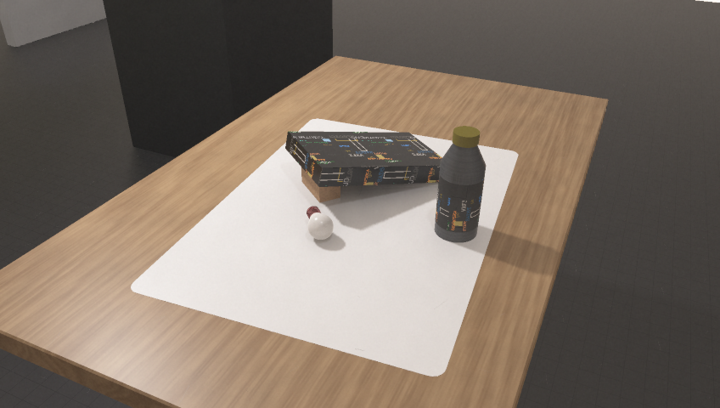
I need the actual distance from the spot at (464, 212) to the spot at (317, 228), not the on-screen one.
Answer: About 173 millimetres.
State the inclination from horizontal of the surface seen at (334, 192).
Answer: About 90 degrees.
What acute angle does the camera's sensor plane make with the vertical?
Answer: About 32 degrees.
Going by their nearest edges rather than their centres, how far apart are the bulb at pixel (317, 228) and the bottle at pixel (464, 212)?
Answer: About 125 millimetres.
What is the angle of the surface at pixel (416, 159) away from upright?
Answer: About 78 degrees.
